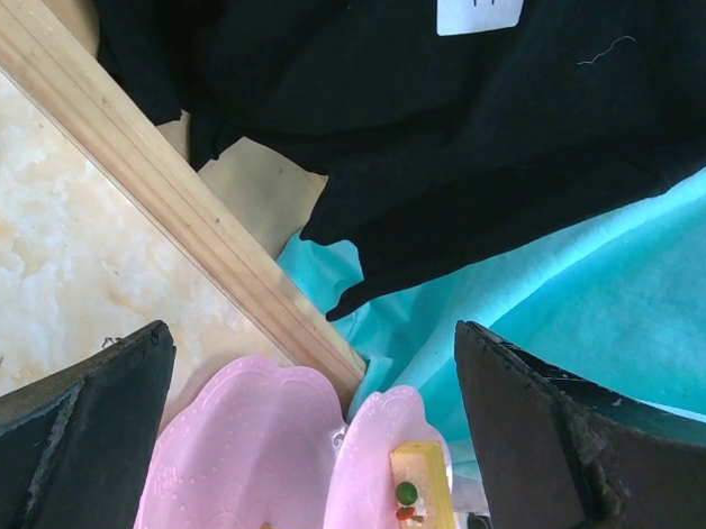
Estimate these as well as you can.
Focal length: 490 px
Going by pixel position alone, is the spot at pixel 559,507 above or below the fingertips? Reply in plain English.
The spot at pixel 559,507 appears below the fingertips in the image.
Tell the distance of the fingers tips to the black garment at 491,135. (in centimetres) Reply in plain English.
Around 20.1 cm to the black garment at 491,135.
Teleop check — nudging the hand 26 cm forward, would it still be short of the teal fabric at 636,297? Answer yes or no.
no
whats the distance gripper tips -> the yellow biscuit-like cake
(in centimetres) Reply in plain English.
Roughly 21.3 cm.
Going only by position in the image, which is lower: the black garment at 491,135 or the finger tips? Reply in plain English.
In the image, the finger tips appear lower than the black garment at 491,135.
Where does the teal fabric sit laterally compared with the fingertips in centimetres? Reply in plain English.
Roughly 23.5 cm to the right.
